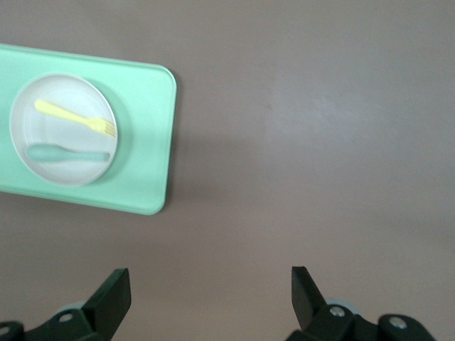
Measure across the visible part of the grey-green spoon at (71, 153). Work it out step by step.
True size ≈ 14.3 cm
Opposite edges: (25, 153), (106, 153)
Size in pixels = 106 - 25 = 81 px
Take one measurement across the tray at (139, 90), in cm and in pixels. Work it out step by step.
True size ≈ 27.2 cm
Opposite edges: (71, 202), (91, 56)
Size in pixels = √((91 - 71)² + (202 - 56)²) = 147 px
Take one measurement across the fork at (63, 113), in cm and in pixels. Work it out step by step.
True size ≈ 15.1 cm
Opposite edges: (34, 103), (114, 130)
Size in pixels = √((114 - 34)² + (130 - 103)²) = 84 px
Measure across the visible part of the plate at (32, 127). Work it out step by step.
True size ≈ 20.0 cm
Opposite edges: (63, 74), (63, 185)
Size in pixels = 185 - 74 = 111 px
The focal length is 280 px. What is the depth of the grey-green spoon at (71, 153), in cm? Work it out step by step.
Distance from the camera = focal length · true size / size in pixels = 280 · 14.3 / 81 = 49.4 cm
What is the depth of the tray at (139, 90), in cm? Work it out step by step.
Distance from the camera = focal length · true size / size in pixels = 280 · 27.2 / 147 = 51.8 cm
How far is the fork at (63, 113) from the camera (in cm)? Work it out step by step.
Distance from the camera = focal length · true size / size in pixels = 280 · 15.1 / 84 = 50.3 cm
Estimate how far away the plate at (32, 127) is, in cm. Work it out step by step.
Distance from the camera = focal length · true size / size in pixels = 280 · 20.0 / 111 = 50.5 cm
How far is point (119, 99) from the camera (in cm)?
48.8
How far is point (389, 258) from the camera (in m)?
0.50
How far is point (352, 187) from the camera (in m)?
0.48
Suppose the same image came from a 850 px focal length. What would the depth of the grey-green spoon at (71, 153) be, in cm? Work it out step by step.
Distance from the camera = focal length · true size / size in pixels = 850 · 14.3 / 81 = 150.1 cm
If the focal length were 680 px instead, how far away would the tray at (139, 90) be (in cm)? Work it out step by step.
Distance from the camera = focal length · true size / size in pixels = 680 · 27.2 / 147 = 125.8 cm
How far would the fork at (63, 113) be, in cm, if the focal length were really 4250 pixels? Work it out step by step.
Distance from the camera = focal length · true size / size in pixels = 4250 · 15.1 / 84 = 764.0 cm
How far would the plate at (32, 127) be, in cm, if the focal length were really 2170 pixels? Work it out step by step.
Distance from the camera = focal length · true size / size in pixels = 2170 · 20.0 / 111 = 391.0 cm
